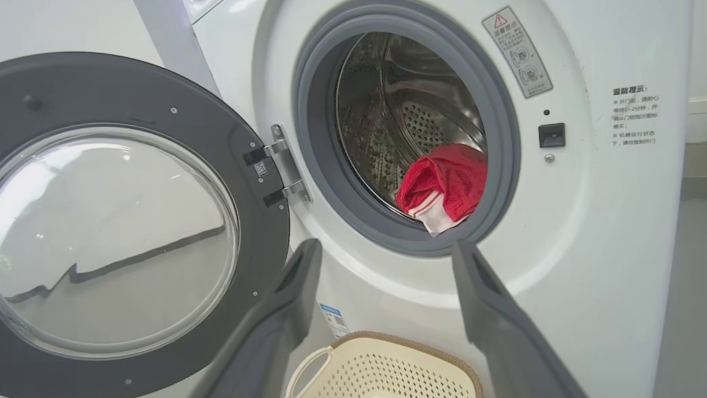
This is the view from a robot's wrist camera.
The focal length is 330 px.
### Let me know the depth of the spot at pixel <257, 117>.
approx. 51.6 cm

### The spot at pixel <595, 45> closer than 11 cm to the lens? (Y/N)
N

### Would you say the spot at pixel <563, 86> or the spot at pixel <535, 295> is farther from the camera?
the spot at pixel <535, 295>

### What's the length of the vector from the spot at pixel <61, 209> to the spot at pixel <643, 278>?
approx. 60.6 cm

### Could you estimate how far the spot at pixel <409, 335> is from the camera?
approx. 54.7 cm

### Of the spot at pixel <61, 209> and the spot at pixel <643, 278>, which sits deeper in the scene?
the spot at pixel <61, 209>

